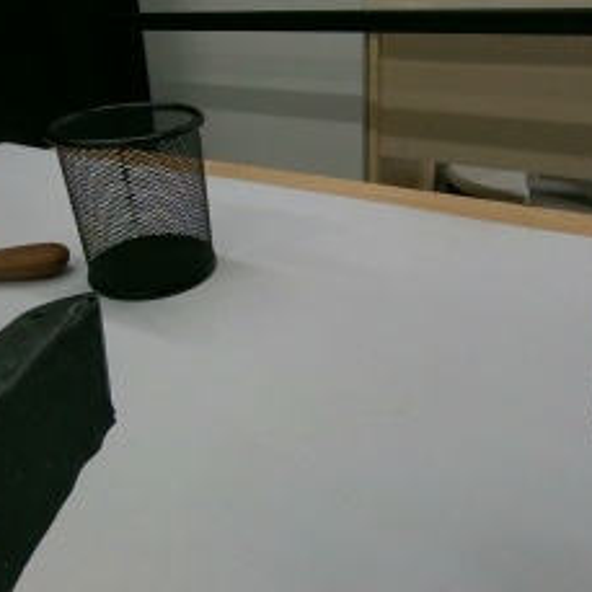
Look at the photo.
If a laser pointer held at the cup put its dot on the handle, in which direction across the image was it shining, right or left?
left
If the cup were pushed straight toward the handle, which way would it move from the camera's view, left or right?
left
